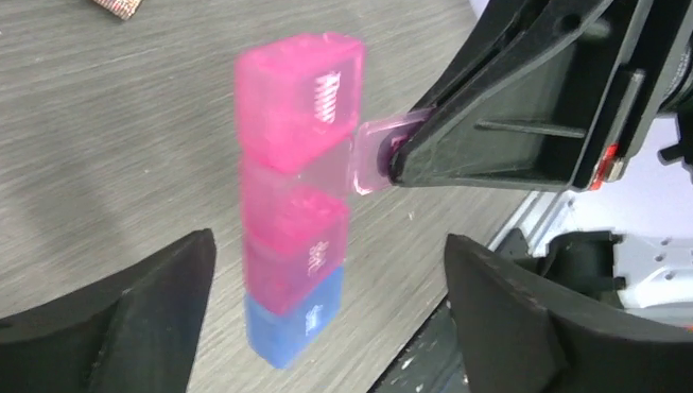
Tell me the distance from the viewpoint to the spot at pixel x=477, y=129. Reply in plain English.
Close to 167 millimetres.

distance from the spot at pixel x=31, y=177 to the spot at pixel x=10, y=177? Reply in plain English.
Best guess: 11 millimetres.

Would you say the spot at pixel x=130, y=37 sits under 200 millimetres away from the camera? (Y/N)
N

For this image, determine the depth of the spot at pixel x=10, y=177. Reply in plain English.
I'd say 262 millimetres.

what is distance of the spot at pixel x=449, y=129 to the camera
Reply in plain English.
It's roughly 160 millimetres from the lens.

